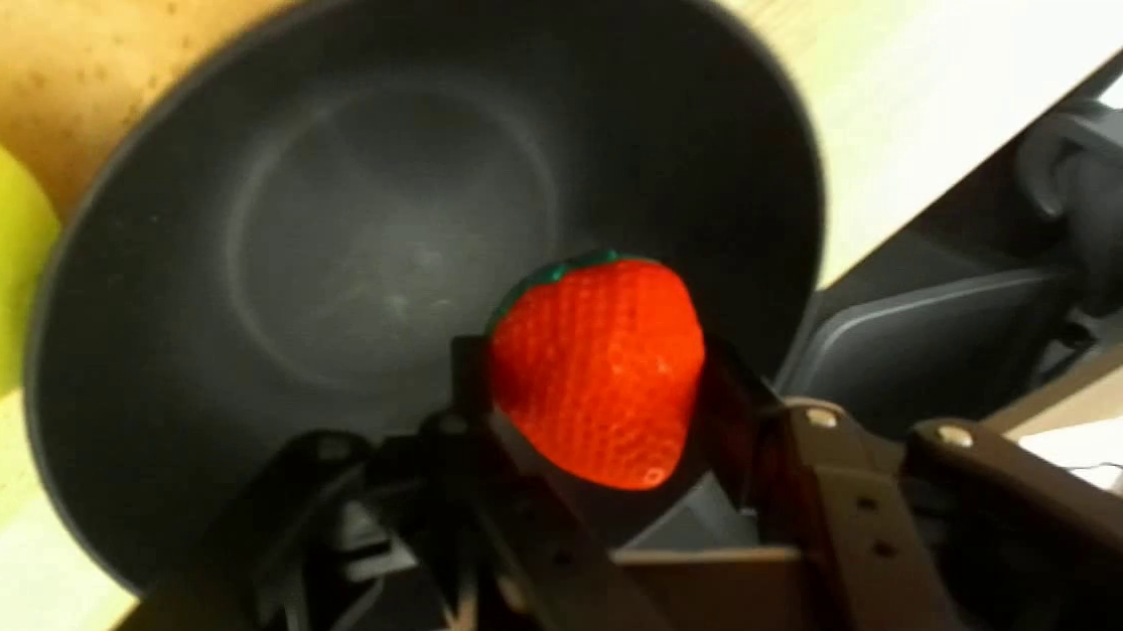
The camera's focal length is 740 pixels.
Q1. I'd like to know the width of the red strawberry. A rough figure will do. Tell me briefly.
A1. It's about 4 centimetres across.

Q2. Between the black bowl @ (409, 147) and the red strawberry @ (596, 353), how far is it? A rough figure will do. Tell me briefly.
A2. roughly 8 centimetres

